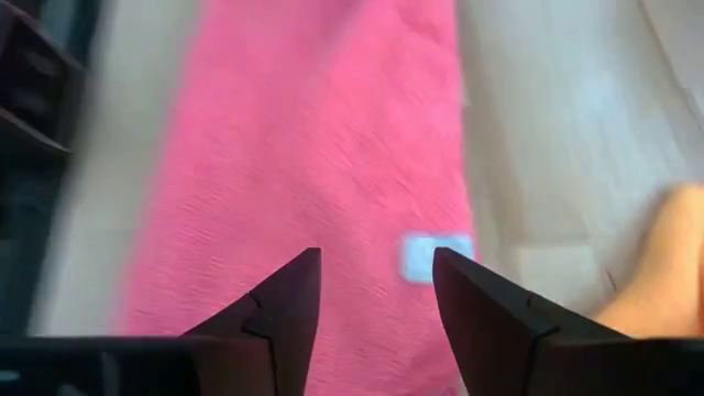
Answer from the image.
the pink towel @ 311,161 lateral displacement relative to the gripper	1.2 in left
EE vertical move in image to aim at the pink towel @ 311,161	up
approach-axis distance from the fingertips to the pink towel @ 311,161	2.9 in
